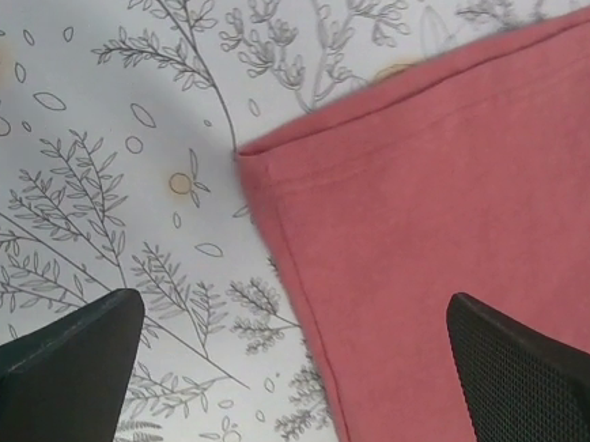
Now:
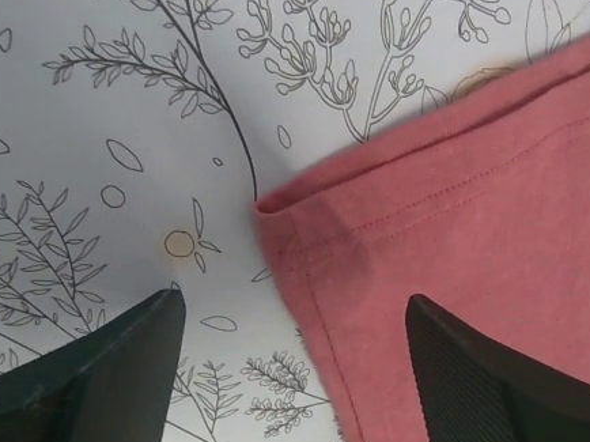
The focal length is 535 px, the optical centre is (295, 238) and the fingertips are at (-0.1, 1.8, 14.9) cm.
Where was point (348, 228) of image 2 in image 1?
[305, 173]
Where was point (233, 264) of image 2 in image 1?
[219, 202]
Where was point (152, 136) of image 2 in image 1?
[162, 103]
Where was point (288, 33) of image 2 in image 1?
[255, 35]
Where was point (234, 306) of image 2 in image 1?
[220, 236]
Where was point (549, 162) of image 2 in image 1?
[453, 134]
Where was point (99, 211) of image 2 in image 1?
[124, 155]
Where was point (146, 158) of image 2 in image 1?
[157, 118]
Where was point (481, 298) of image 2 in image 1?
[413, 240]
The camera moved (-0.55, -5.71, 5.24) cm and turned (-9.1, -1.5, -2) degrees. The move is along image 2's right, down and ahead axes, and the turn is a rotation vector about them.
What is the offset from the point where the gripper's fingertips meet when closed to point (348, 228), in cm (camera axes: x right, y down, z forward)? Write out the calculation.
In image 1: (305, 173)
Lens distortion: small
Corrected for the turn = (305, 173) rotated by (9.1, 1.5, 2) degrees = (323, 85)
Parallax in y = 85 - 228 = -143 px
Pixels from centre = 85 - 238 = -153 px
Depth = (focal length * move down - pixels from centre * move ahead) / parallax = (535 * (-5.71) - (-153) * 5.24) / (-143) = (-3054.85 - (-801.72)) / (-143) = -2253.13 / (-143) = 15.8 cm
Right of the camera = (x - centre x) * depth / focal length = (348 - 295) * 15.8 / 535 = 1.6 cm
Down from the camera = (y - centre y) * depth / focal length = (228 - 238) * 15.8 / 535 = -0.3 cm
Offset = (right, down, depth) - fingertips = (1.6, -0.3, 15.8) - (-0.1, 1.8, 14.9) = (1.7, -2.1, 0.9) cm
If I closed now, would that point be between the fingertips? no
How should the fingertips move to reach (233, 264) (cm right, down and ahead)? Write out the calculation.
In image 1: (219, 202)
Lens distortion: small
Corrected for the turn = (219, 202) rotated by (9.1, 1.5, 2) degrees = (234, 113)
Parallax in y = 113 - 264 = -151 px
Pixels from centre = 113 - 238 = -125 px
Depth = (focal length * move down - pixels from centre * move ahead) / parallax = (535 * (-5.71) - (-125) * 5.24) / (-151) = (-3054.85 - (-655)) / (-151) = -2399.85 / (-151) = 15.9 cm
Right of the camera = (x - centre x) * depth / focal length = (233 - 295) * 15.9 / 535 = -1.8 cm
Down from the camera = (y - centre y) * depth / focal length = (264 - 238) * 15.9 / 535 = 0.8 cm
Offset = (right, down, depth) - fingertips = (-1.8, 0.8, 15.9) - (-0.1, 1.8, 14.9) = (-1.7, -1.0, 1.0) cm
If I closed now, would that point be between the fingertips? maybe
